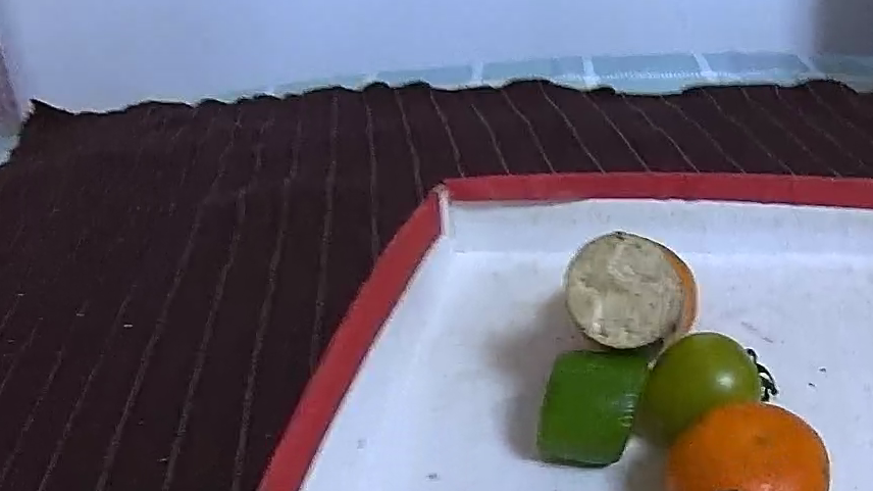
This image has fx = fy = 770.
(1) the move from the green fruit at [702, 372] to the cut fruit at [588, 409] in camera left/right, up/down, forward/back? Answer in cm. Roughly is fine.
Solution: 3 to the left, 1 down, 0 back
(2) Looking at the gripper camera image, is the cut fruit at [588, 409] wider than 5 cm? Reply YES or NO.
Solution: NO
